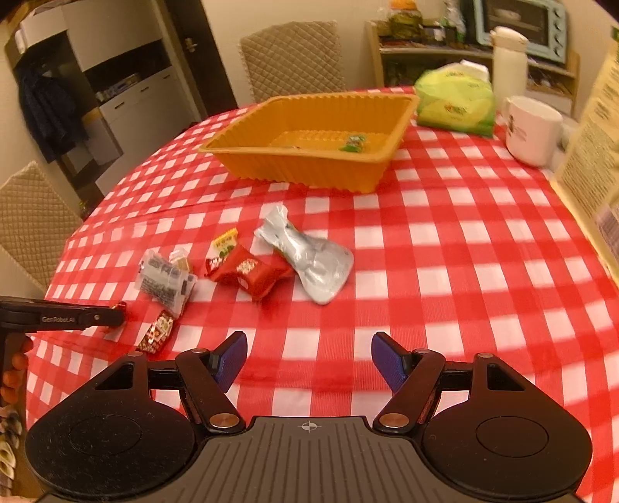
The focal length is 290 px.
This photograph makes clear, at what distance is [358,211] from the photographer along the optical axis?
30.5 centimetres

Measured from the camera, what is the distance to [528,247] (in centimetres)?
22.6

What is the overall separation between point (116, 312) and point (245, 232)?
0.169 metres

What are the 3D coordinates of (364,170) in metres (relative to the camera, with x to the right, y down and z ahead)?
(0.057, -0.101, 0.286)

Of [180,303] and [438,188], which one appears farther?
[438,188]

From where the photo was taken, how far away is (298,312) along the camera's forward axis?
241mm

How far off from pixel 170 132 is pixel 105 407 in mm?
3137

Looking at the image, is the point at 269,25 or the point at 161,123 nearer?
the point at 269,25

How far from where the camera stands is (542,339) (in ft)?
0.553

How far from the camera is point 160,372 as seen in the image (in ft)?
0.262

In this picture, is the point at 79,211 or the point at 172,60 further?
the point at 172,60

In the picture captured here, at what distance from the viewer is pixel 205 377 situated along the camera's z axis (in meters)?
0.076

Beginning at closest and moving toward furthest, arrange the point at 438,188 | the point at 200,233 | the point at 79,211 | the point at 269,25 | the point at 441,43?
the point at 438,188 < the point at 200,233 < the point at 441,43 < the point at 269,25 < the point at 79,211

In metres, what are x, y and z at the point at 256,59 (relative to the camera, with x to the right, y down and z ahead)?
(-0.228, -0.892, 0.988)

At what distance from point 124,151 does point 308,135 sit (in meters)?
2.253

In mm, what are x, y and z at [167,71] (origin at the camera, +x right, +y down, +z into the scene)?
(-1488, -2054, 2234)

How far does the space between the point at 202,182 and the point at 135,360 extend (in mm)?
410

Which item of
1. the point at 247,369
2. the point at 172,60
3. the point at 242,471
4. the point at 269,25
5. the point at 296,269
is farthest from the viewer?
the point at 172,60

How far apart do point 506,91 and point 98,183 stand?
2412 mm

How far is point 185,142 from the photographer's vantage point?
1.979 ft

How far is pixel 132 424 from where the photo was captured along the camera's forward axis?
4.9 cm

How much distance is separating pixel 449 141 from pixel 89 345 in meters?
0.562

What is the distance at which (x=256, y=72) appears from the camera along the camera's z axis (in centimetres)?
102.9
